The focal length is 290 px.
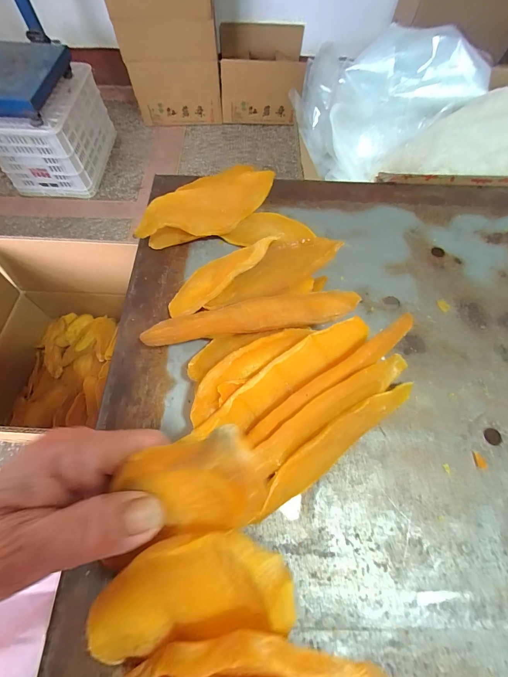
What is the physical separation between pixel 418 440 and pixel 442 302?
14.3 cm

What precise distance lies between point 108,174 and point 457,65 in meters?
1.502

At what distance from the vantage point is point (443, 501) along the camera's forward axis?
0.223 m

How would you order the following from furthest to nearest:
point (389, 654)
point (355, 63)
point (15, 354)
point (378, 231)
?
point (15, 354) > point (355, 63) > point (378, 231) > point (389, 654)

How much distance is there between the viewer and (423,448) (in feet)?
0.788

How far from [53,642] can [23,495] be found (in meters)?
0.149

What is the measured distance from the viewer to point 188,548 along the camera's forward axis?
0.351 feet

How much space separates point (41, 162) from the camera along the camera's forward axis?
1.221 m

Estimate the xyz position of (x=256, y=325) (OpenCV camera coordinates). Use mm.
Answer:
(2, -11, 246)

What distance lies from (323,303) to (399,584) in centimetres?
20.9

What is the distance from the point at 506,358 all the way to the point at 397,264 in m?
0.135

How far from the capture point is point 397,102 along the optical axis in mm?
475

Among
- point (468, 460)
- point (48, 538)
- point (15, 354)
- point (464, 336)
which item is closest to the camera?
point (48, 538)

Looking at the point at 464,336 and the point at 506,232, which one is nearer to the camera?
the point at 464,336

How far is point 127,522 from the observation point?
0.385ft

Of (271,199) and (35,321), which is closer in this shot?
(271,199)

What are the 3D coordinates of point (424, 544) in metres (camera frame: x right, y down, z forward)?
(0.123, 0.149, 0.211)

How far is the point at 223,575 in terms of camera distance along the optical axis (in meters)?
0.106

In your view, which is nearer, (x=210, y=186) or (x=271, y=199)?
(x=210, y=186)

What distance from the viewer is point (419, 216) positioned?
339 mm

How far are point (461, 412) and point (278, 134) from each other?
1828 millimetres

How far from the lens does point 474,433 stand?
247 millimetres

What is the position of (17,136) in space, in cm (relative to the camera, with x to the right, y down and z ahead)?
(-91.9, -78.5, 113.2)
